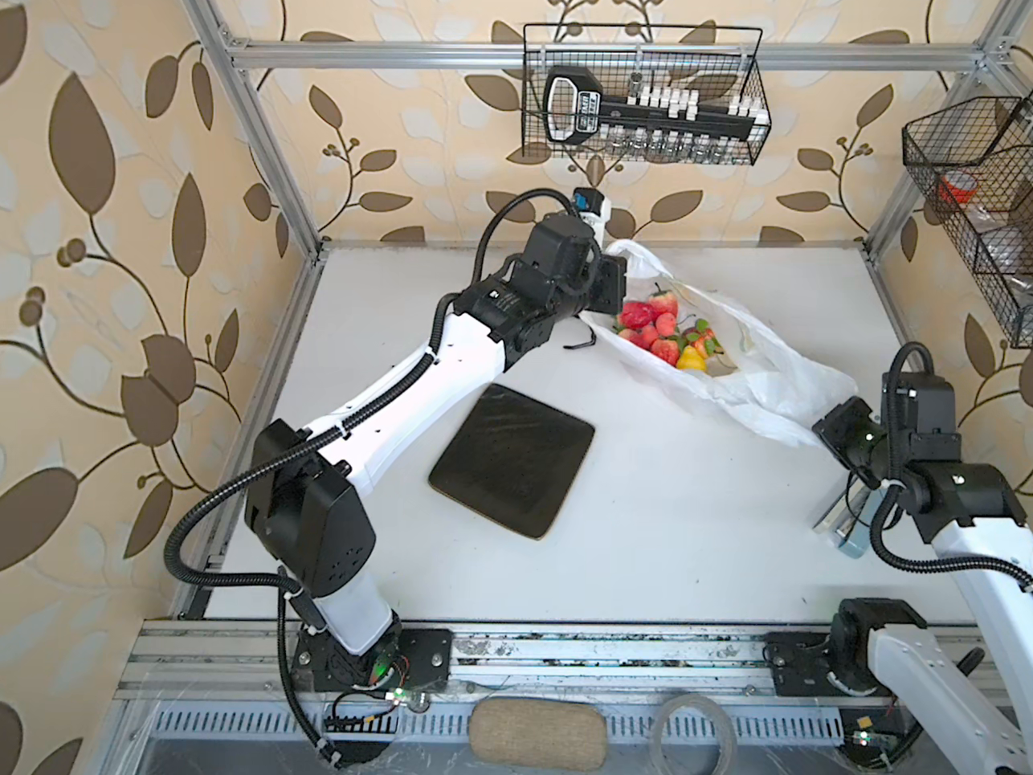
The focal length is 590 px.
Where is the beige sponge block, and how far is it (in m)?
(536, 732), 0.674 m
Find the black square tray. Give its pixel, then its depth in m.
(515, 460), 0.928 m
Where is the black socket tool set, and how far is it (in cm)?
(577, 112), 86.2 cm
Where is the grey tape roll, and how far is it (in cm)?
(727, 732), 70.3 cm
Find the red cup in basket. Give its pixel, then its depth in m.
(957, 186), 0.892 m
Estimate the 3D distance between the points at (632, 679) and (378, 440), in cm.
51.8
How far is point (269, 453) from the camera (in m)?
0.453
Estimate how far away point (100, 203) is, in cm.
71.5
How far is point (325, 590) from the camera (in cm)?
47.1
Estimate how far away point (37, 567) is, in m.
0.627
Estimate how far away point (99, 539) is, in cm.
71.2
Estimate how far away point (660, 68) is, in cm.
93.6
